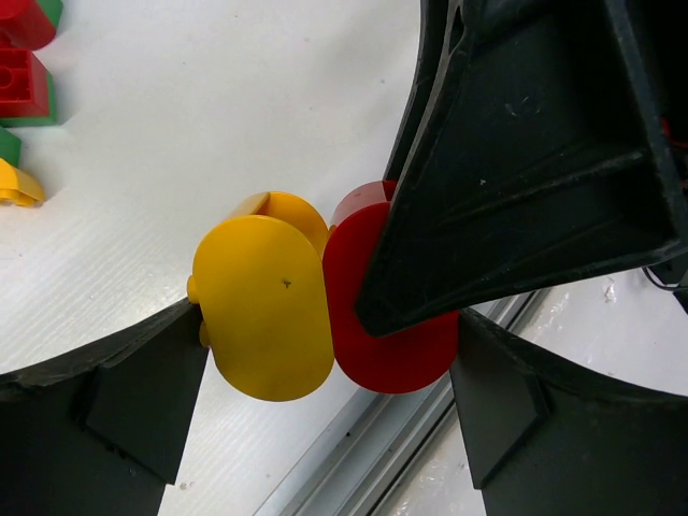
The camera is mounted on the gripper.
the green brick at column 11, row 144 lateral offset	19.0 centimeters to the left
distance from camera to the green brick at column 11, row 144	24.4 centimeters
